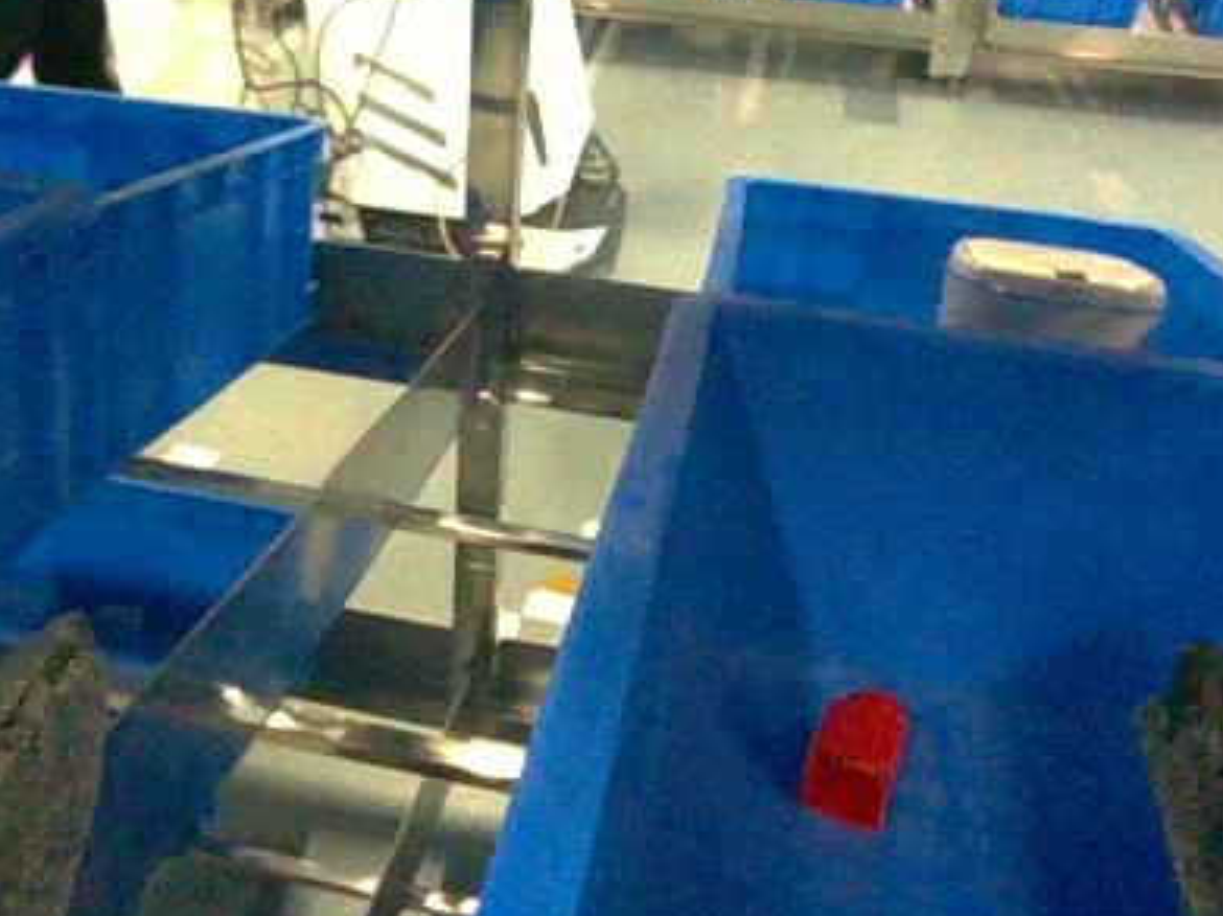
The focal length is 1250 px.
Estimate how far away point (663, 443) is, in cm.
40.0
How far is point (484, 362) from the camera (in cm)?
99.9
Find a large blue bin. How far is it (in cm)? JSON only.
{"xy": [826, 246], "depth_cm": 93.8}
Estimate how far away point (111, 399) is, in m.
0.709
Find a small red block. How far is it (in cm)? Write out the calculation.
Pixel: (860, 738)
Endpoints: (838, 818), (874, 691)
Apparent span = sqrt((874 - 838)^2 + (818 - 691)^2) = 132 px
Real span ≈ 5.4 cm
Depth = focal length * real span / apparent span = 1250 * 5.4 / 132 = 51.1 cm
